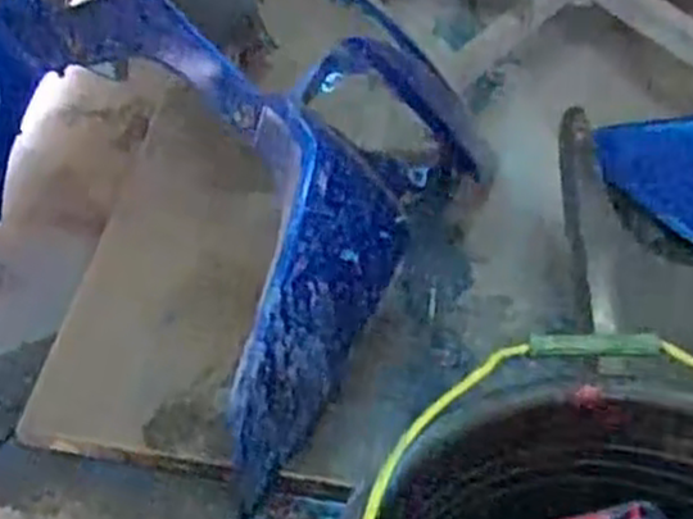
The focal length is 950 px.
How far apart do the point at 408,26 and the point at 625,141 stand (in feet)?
1.30

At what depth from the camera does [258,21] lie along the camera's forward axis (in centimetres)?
112.7

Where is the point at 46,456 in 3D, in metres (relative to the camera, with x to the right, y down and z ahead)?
(-0.265, 0.175, 0.814)

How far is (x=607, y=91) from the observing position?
1160 millimetres

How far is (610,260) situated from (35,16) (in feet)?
1.81

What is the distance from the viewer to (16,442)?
2.688 feet

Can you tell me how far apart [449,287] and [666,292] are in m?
0.20

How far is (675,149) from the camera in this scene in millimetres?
968

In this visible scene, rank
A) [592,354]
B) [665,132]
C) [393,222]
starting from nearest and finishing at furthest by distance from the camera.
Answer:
[592,354]
[393,222]
[665,132]

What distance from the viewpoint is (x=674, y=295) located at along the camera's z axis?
0.80 m

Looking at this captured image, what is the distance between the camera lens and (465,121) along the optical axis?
105.5 cm

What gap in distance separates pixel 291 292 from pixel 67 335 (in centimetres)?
30.4

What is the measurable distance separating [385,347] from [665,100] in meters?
0.49

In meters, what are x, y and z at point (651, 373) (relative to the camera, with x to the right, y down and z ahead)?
(0.175, 0.066, 0.572)

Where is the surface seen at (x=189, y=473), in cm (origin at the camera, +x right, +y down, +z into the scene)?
(-13.2, 18.0, 78.4)

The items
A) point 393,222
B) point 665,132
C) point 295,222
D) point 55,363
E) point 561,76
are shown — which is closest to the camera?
point 295,222

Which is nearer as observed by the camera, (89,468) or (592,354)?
(592,354)

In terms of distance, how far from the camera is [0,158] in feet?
2.88

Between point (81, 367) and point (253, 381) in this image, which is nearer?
point (253, 381)

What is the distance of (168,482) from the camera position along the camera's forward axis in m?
0.78

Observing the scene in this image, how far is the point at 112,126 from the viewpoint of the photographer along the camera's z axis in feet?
3.98

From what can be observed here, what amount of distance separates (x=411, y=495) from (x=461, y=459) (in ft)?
0.12

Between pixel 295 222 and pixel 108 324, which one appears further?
pixel 108 324
